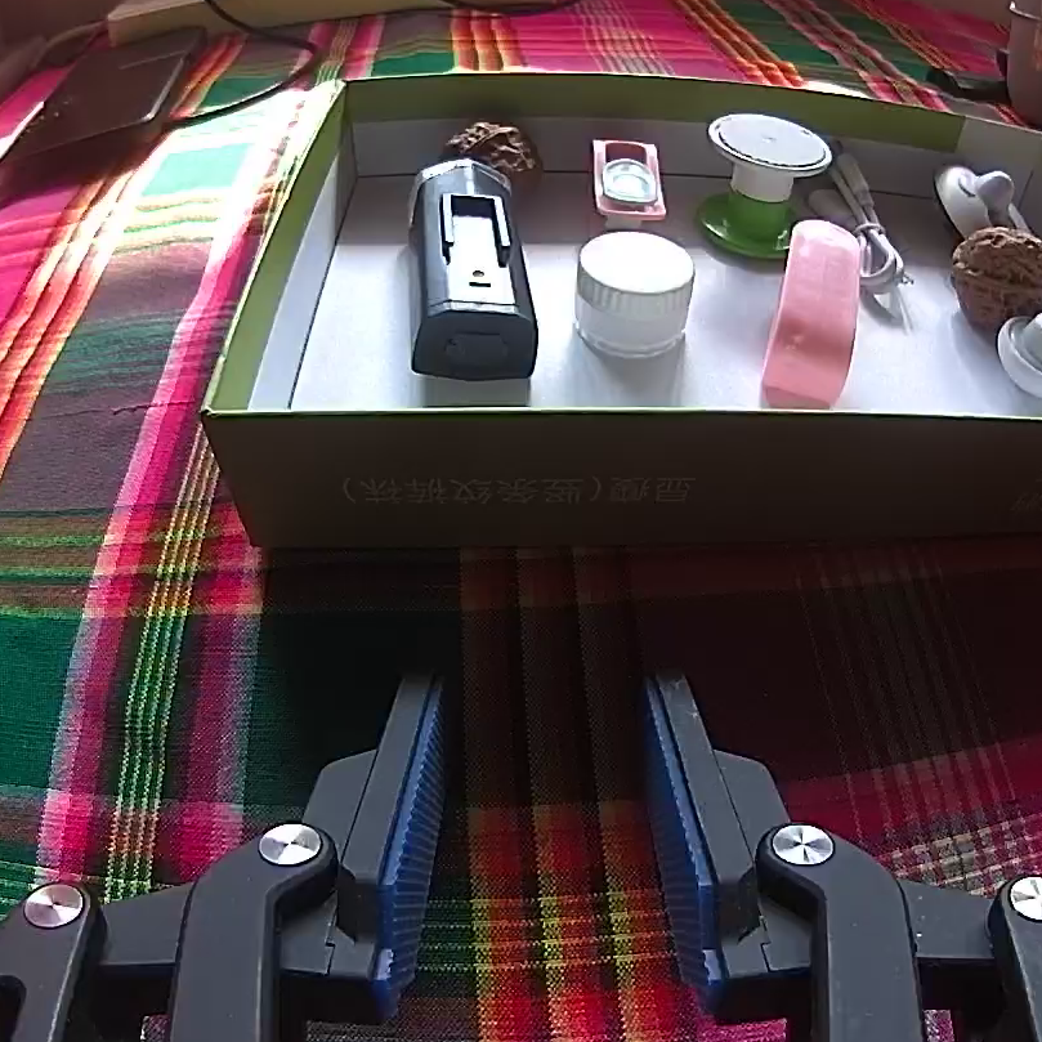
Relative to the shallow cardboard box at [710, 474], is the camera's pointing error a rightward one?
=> no
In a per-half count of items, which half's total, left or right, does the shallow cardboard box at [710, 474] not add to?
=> left
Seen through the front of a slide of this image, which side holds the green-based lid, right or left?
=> right
